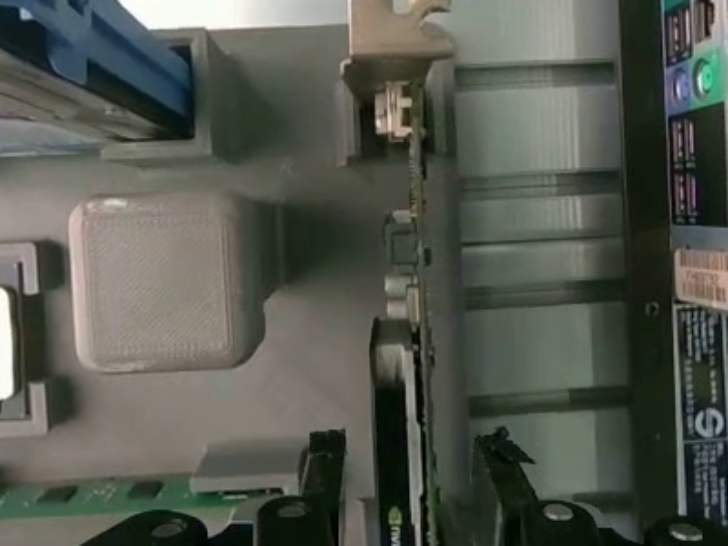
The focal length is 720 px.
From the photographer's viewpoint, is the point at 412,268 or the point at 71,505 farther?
the point at 71,505

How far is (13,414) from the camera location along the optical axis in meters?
0.24

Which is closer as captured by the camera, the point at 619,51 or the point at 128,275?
the point at 128,275

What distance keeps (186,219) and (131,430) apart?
166 mm

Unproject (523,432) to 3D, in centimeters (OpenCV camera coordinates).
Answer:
(5.9, 5.9, 26.6)

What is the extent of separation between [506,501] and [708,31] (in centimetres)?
16.3

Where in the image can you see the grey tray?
(168, 171)

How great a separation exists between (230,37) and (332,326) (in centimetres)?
10.8

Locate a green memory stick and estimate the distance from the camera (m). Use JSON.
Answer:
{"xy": [39, 499], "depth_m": 0.243}

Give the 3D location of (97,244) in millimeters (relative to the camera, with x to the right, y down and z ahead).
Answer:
(-42, -5, 114)

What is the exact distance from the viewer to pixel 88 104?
6.09 inches

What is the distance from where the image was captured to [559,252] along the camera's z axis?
0.26 metres

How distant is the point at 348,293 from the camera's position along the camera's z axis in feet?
0.84

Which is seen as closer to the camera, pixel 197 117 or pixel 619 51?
pixel 197 117

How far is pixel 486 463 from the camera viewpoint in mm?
135

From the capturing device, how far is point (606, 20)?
252mm

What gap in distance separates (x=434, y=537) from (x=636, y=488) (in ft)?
0.35

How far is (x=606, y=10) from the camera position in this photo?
0.25 m

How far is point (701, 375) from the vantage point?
247mm
